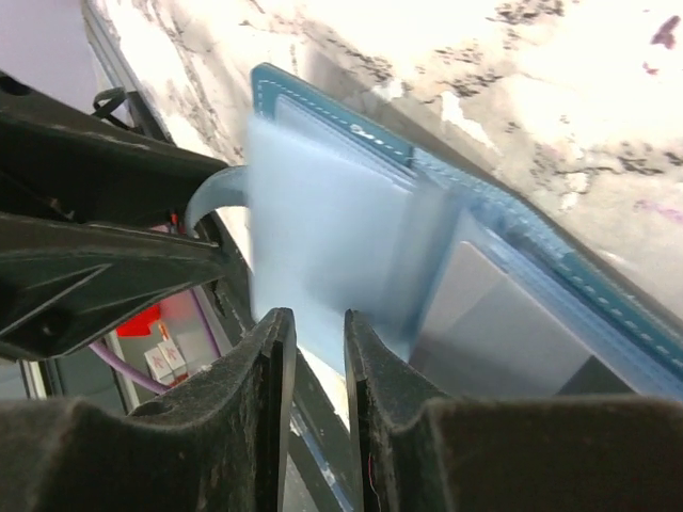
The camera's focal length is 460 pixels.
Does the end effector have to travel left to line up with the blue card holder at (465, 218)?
No
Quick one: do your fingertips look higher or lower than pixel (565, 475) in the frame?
Higher
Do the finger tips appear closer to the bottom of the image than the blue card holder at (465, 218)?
Yes
